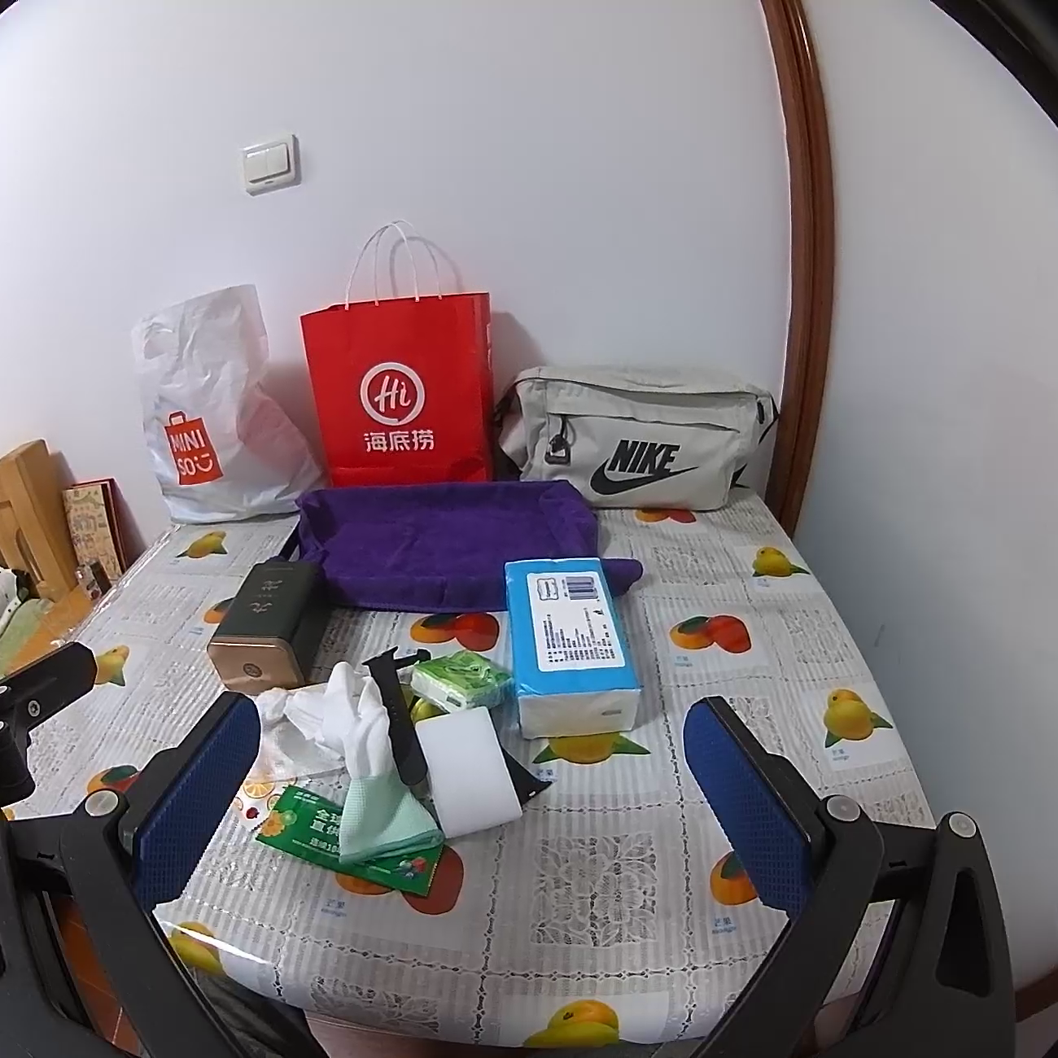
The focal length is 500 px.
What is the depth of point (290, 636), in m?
0.39
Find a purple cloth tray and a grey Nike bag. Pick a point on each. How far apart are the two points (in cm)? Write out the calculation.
Purple cloth tray: pixel (428, 548), depth ≈ 58.4 cm
Grey Nike bag: pixel (631, 435), depth ≈ 59.8 cm
Difference in the image plane ≈ 29.0 cm
Depth difference = 59.8 - 58.4 = 1.4 cm
Distance = √(difference in the image plane² + depth difference²) = √(29.0² + 1.4²) = 29.0 cm
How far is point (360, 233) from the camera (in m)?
0.60
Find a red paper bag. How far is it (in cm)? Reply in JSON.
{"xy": [401, 376], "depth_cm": 59.9}
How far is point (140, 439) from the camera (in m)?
0.79
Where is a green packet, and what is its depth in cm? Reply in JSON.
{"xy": [301, 824], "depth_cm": 29.6}
